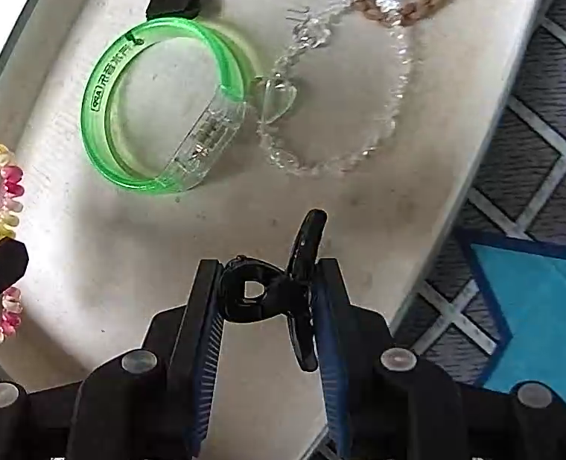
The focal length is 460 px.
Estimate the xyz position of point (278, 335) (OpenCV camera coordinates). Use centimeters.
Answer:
(-0.1, 4.3, 18.2)

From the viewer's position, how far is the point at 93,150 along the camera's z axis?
0.616 ft

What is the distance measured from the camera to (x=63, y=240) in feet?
0.684

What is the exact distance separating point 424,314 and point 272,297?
0.079m

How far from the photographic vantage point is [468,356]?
0.552 ft

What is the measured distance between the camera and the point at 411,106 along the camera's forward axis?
167mm

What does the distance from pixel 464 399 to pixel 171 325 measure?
0.060m

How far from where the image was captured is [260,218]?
7.18 inches

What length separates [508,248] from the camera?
16.4 cm

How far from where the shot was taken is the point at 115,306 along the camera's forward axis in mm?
201

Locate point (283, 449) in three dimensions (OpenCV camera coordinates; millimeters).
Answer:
(1, 96, 184)

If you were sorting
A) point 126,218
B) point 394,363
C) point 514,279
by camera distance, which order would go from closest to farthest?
point 394,363 < point 514,279 < point 126,218

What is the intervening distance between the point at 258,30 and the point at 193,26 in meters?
0.028

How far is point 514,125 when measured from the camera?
161mm

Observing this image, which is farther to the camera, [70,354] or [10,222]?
[70,354]

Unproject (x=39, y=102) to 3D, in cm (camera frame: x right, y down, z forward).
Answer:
(-13.1, -6.5, 21.4)

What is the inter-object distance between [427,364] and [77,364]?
7.42 inches

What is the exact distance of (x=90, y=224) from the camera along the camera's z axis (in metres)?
0.204

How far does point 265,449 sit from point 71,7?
0.236 meters

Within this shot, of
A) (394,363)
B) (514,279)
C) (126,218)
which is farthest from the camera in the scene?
(126,218)

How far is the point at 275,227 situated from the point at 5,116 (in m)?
0.154

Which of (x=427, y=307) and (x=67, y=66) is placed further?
(x=67, y=66)

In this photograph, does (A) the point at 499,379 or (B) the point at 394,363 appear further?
(A) the point at 499,379
